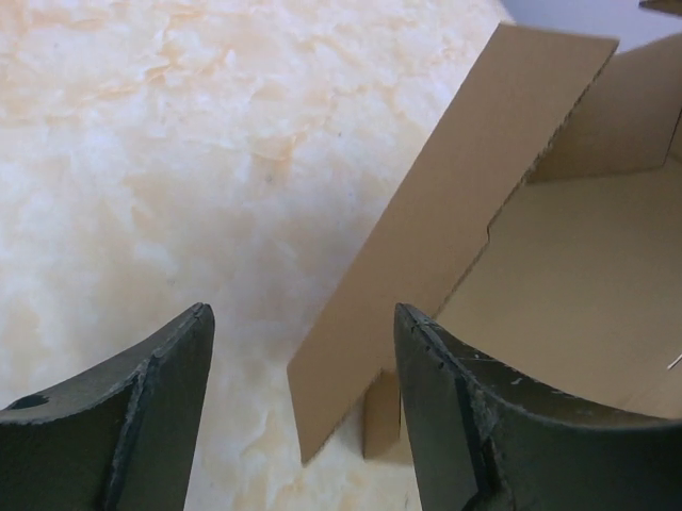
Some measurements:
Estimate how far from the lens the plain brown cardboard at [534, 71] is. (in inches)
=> That's 6.0 in.
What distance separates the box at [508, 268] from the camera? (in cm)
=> 26.8 cm, roughly.
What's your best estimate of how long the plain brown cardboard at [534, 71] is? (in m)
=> I'd guess 0.181 m.
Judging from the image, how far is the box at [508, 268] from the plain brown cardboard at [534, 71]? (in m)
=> The distance is about 0.141 m.
